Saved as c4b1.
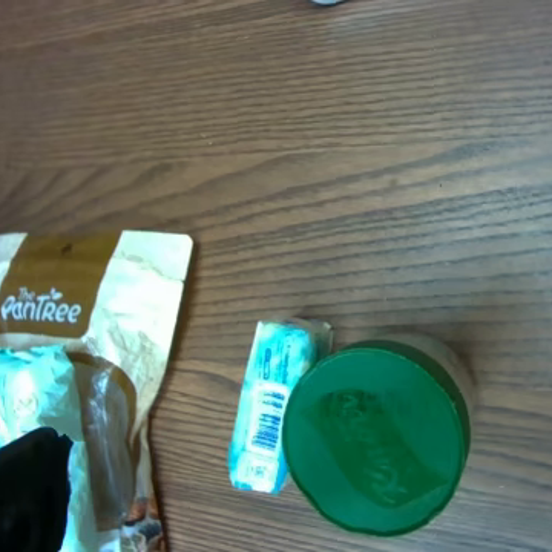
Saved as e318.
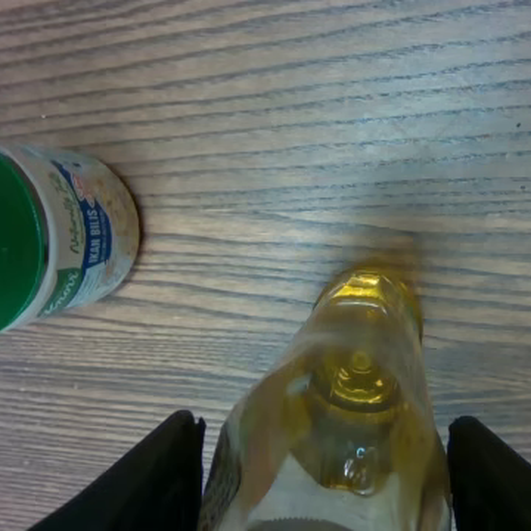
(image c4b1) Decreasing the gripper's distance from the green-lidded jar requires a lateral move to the right.
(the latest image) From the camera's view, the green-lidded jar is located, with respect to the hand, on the left.
